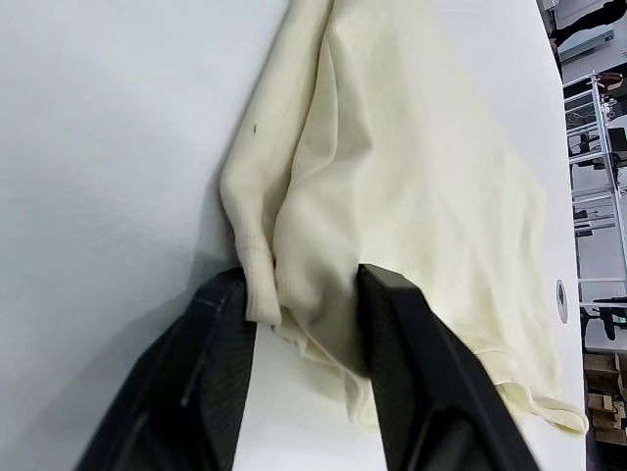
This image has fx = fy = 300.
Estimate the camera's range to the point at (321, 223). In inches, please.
3.4 in
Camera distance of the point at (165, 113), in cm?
8.3 cm
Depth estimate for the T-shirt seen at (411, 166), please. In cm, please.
13.8 cm
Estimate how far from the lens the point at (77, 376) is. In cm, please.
7.0 cm
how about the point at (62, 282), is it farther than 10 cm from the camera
Nope
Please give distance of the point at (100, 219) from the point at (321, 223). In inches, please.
2.2 in
